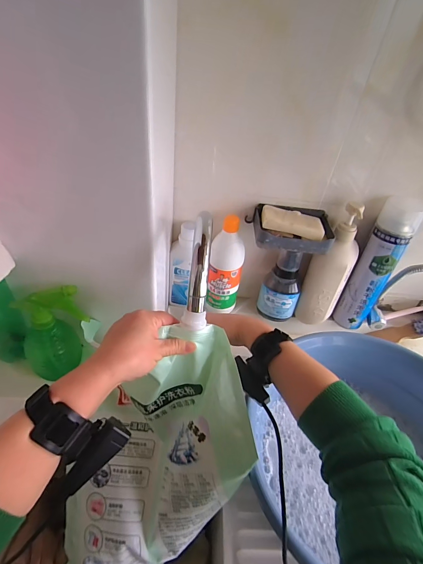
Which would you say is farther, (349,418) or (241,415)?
(241,415)

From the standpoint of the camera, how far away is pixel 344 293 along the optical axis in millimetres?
644

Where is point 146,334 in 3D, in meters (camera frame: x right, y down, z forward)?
(-0.071, 0.058, 0.344)

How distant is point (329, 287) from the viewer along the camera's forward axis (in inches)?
23.57

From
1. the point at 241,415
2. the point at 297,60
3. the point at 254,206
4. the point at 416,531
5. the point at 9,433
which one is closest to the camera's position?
the point at 416,531

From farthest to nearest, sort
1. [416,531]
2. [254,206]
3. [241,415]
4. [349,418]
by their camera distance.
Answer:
[254,206]
[241,415]
[349,418]
[416,531]

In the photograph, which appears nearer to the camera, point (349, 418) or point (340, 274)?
point (349, 418)

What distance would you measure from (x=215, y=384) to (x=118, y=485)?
0.687 feet

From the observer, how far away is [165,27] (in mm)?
389

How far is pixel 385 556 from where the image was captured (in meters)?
0.223

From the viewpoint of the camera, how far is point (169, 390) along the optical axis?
1.412 ft

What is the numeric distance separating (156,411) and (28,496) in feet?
0.628

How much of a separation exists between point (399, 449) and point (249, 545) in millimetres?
281

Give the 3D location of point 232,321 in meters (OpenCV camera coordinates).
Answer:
(0.030, 0.057, 0.457)

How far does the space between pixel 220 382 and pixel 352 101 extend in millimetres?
443

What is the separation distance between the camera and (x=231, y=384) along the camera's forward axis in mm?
388

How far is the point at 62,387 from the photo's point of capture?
289 mm

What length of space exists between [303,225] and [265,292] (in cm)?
17.2

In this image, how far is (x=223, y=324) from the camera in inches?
18.14

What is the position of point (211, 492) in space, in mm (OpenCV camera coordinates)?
(0, 260, 387)

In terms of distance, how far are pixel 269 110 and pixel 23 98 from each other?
1.116 ft

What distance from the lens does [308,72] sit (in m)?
0.435

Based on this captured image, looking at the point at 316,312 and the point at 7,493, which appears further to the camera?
the point at 316,312
